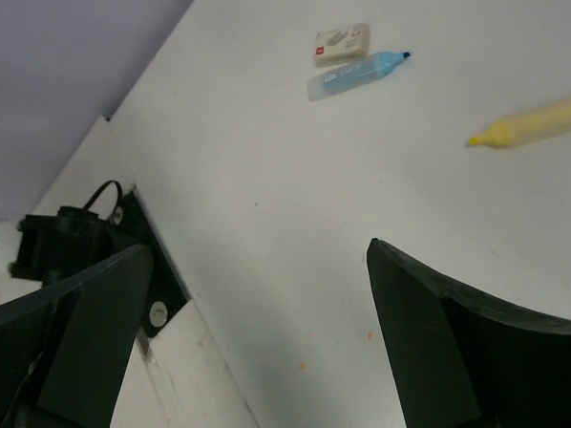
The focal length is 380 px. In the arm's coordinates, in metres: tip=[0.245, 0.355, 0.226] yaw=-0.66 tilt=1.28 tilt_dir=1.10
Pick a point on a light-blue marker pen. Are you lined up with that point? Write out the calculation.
Light-blue marker pen: at (375, 67)
Where the gripper would land, going straight down: (399, 295)
Error right in the picture ≈ 0.010 m (measured parallel to the ground, though from here the point appears left of the landing spot)
Error up in the picture ≈ 0.206 m
Picture right, in the arm's axes = (cos(yaw), sin(yaw)) = (cos(-0.66), sin(-0.66)) = (0.790, -0.613)
Picture up, in the arm's axes = (-sin(yaw), cos(yaw)) = (0.613, 0.790)
Move = error right × picture right + error up × picture up = 0.010 × (0.790, -0.613) + 0.206 × (0.613, 0.790) = (0.134, 0.157) m
New position = tip + move = (0.245, 0.355) + (0.134, 0.157) = (0.379, 0.512) m
Distance to move = √(0.134² + 0.157²) = 0.206 m
Lined up (within 0.02 m)? 0.206 ≥ 0.02, so no
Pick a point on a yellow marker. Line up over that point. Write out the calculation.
Yellow marker: at (555, 119)
Where the gripper would land, going straight down: (399, 295)
Error right in the picture ≈ 0.128 m
Error up in the picture ≈ 0.108 m
Picture right, in the arm's axes = (cos(yaw), sin(yaw)) = (cos(-0.66), sin(-0.66)) = (0.790, -0.613)
Picture up, in the arm's axes = (-sin(yaw), cos(yaw)) = (0.613, 0.790)
Move = error right × picture right + error up × picture up = 0.128 × (0.790, -0.613) + 0.108 × (0.613, 0.790) = (0.167, 0.007) m
New position = tip + move = (0.245, 0.355) + (0.167, 0.007) = (0.412, 0.362) m
Distance to move = √(0.167² + 0.007²) = 0.167 m
Lined up to begin with (within 0.02 m)? 0.167 ≥ 0.02, so no
